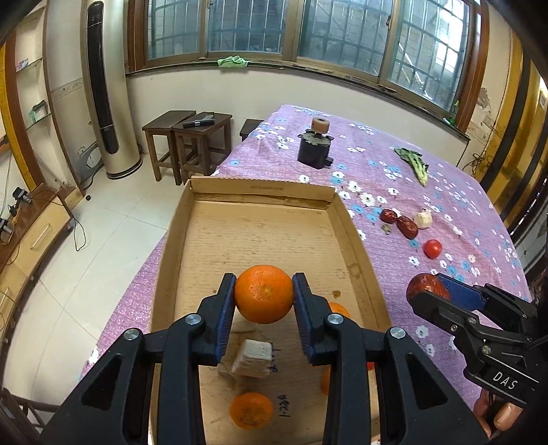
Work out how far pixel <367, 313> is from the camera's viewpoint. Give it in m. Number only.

0.19

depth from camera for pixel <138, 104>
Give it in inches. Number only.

55

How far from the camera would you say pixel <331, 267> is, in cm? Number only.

24

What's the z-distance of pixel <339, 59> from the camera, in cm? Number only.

105

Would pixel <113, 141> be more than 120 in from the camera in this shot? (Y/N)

N

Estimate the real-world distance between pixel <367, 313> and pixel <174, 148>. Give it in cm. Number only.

144

